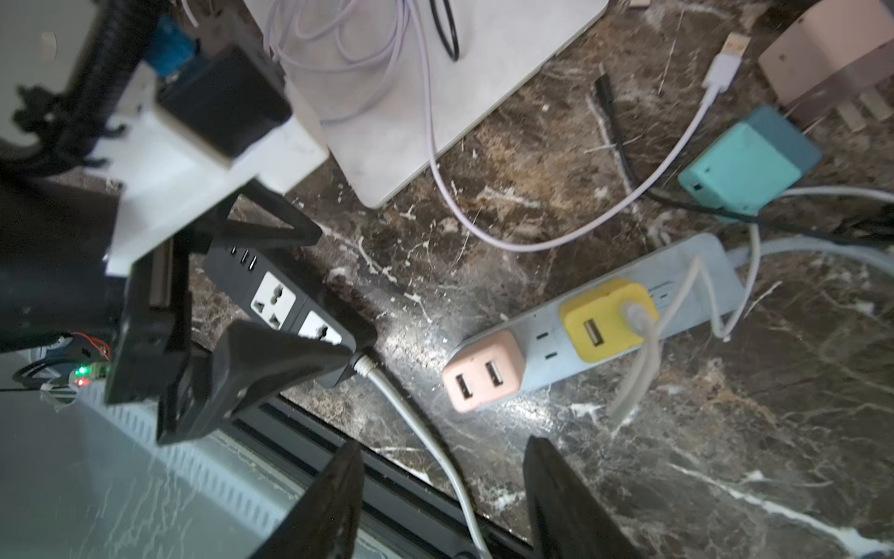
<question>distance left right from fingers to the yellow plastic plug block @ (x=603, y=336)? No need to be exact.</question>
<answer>76 millimeters to the right</answer>
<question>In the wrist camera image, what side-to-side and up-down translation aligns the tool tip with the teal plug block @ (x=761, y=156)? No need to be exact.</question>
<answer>172 millimeters to the right / 67 millimeters up</answer>
